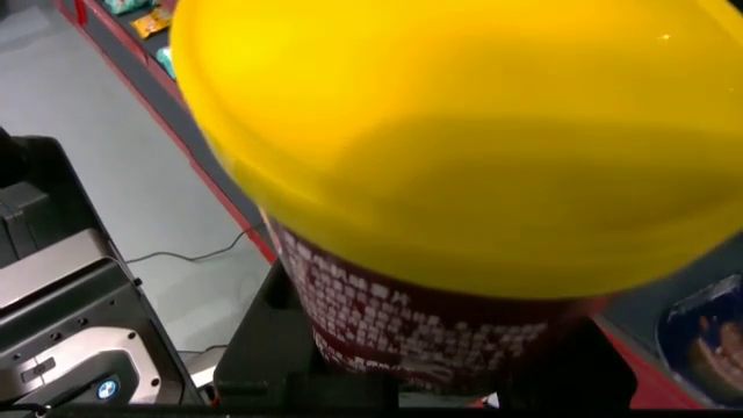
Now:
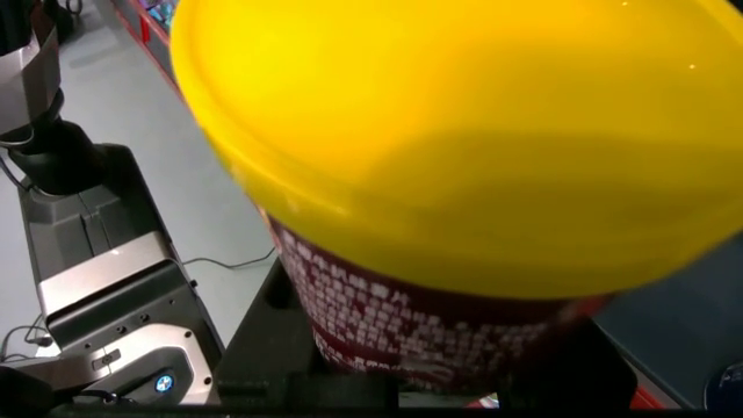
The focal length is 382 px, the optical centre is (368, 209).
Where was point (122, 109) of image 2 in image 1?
[61, 98]
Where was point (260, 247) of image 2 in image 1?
[223, 238]
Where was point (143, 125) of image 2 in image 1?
[86, 115]
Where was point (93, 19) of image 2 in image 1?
[19, 0]
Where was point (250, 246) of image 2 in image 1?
[212, 237]
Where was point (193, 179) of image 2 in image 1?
[146, 170]
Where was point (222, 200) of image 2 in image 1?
[179, 191]
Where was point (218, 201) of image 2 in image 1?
[175, 192]
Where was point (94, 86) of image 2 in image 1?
[26, 73]
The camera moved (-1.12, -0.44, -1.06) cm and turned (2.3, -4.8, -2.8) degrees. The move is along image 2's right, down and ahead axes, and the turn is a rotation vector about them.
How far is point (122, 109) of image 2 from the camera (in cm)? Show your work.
Match in image 1: (61, 98)
Lens distortion: small
Corrected for the turn = (61, 98) rotated by (-2.3, 4.8, 2.8) degrees = (118, 107)
Disparity in x = 118 - 122 = -4 px, too small to triangulate
Depth by eye ≈ 189.3 cm
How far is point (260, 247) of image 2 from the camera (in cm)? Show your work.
Match in image 1: (223, 238)
Lens distortion: small
Corrected for the turn = (223, 238) rotated by (-2.3, 4.8, 2.8) degrees = (257, 246)
Disparity in x = 257 - 260 = -3 px, too small to triangulate
Depth by eye ≈ 138.9 cm
